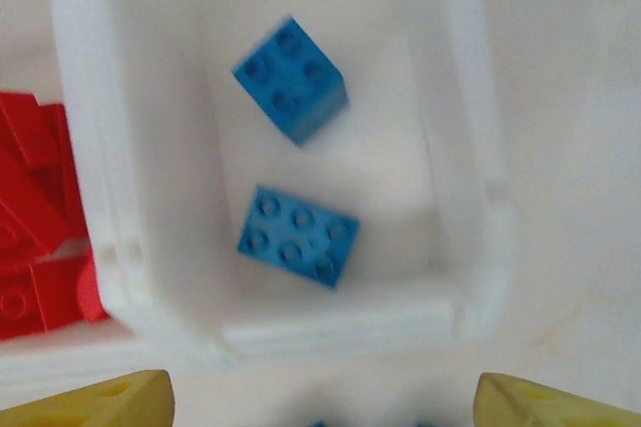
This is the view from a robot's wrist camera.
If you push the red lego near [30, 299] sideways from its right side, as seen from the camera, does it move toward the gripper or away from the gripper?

away from the gripper

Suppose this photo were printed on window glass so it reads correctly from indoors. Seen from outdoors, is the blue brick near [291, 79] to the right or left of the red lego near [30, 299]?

left

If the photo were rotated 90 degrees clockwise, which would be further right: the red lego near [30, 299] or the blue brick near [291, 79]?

the blue brick

